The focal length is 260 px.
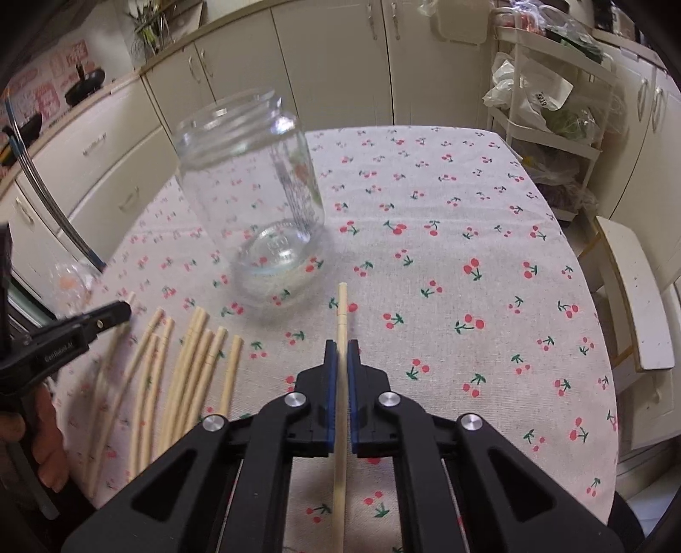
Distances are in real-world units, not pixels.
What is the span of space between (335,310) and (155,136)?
4.634 feet

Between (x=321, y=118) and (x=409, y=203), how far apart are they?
2.930 feet

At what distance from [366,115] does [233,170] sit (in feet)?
3.027

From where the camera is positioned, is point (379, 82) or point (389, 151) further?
point (379, 82)

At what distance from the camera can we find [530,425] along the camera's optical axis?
0.098 metres

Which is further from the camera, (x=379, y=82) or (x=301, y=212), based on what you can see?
(x=379, y=82)

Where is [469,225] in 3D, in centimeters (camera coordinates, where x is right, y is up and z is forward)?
(10.1, 4.8, 18.8)

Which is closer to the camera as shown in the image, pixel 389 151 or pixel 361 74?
pixel 389 151

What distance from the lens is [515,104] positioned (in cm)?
44.3

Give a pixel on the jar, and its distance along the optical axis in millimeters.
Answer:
[256,192], 132 millimeters

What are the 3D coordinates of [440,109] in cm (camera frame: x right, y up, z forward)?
(34.0, 61.2, 71.6)

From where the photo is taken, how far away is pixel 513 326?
0.445ft

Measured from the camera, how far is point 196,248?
225 millimetres

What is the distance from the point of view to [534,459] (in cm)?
8.6

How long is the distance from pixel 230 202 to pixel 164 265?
146mm

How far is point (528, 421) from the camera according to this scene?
3.94 inches

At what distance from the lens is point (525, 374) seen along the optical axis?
0.383 feet

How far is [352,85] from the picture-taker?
729mm
